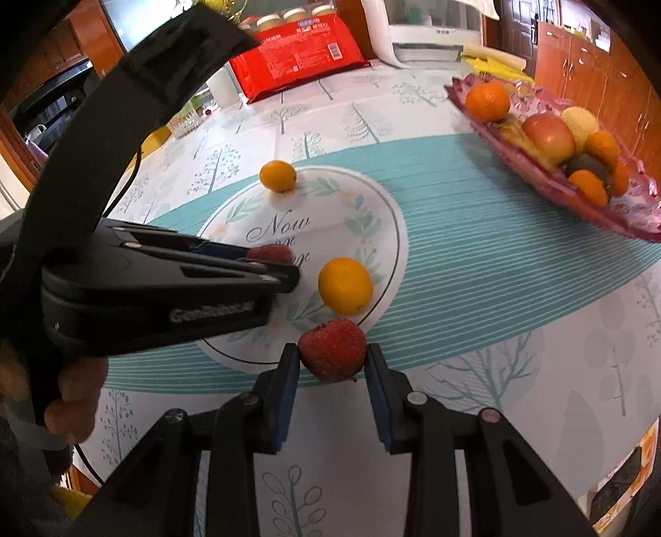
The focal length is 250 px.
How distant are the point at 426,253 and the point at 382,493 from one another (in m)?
0.158

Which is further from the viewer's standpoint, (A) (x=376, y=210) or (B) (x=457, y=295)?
(A) (x=376, y=210)

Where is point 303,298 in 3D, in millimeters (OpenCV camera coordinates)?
(-19, 10, 173)

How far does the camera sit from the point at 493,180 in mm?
190

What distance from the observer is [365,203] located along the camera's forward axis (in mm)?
203

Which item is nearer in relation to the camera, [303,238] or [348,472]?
[348,472]

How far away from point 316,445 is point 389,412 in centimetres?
7.7

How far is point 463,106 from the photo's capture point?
14.6cm

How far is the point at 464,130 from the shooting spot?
0.236 meters

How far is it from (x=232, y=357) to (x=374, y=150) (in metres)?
0.239

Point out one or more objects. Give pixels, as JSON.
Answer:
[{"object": "red packet", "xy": [297, 53]}, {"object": "white appliance", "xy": [412, 37]}, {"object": "pink glass fruit dish", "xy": [619, 218]}]

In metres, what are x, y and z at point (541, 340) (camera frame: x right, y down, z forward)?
(0.137, 0.037, 0.120)

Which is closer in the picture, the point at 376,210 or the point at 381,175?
the point at 376,210

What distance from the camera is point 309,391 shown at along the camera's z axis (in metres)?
0.142

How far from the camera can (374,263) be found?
174mm

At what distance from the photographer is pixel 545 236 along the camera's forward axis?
0.152m

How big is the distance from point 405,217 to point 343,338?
0.122m

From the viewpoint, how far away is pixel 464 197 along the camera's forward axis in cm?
18.6
